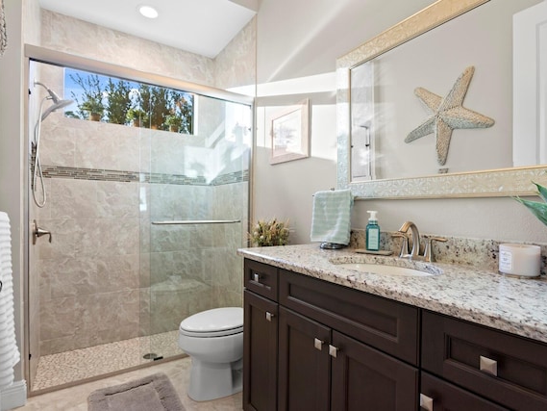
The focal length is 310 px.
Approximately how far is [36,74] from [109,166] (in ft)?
2.78

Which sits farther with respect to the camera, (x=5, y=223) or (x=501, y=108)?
(x=5, y=223)

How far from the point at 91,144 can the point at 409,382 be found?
2758 mm

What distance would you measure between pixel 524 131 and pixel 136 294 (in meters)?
2.87

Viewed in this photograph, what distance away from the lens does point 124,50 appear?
8.99 feet

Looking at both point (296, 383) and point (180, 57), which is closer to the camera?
point (296, 383)

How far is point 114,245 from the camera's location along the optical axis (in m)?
2.67

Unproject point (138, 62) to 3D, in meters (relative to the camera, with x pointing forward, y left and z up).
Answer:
(2.80, 1.23, 1.31)

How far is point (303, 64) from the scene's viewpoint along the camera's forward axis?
1998 mm

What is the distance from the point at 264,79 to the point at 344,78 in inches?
35.8

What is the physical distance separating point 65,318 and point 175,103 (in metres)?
1.94

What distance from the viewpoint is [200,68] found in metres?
3.13

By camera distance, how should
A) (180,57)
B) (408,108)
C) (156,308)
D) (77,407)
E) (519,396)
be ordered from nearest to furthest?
(519,396), (408,108), (77,407), (156,308), (180,57)

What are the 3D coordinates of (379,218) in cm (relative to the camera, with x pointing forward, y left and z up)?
(150, -51, -7)

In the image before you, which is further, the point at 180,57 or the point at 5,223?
the point at 180,57

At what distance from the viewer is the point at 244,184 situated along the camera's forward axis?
8.30 feet

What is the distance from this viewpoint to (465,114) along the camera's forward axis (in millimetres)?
1159

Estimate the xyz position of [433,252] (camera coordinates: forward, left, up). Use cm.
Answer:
(124, -65, -19)

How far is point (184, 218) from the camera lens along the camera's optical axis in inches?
97.5

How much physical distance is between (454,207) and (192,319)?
1.58m

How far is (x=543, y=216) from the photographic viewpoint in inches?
32.5

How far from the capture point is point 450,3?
120 cm

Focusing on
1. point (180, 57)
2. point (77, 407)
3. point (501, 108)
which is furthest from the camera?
point (180, 57)
